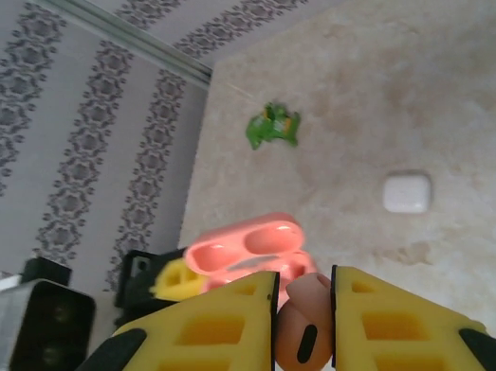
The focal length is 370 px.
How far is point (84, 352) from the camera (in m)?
0.17
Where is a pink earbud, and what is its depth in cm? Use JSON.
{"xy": [303, 338], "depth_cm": 8.0}
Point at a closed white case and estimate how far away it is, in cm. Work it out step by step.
Position in the image: (407, 192)
Opposite edges: (383, 193), (431, 193)
Size in pixels = 431 - 383 = 48 px
Real size ≈ 5.6 cm
Distance = focal length * real size / size in pixels = 370 * 5.6 / 48 = 43.2 cm
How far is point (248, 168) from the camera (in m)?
0.69
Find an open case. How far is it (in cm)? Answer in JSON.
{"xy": [247, 250], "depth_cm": 18.0}
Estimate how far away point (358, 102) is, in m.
0.56
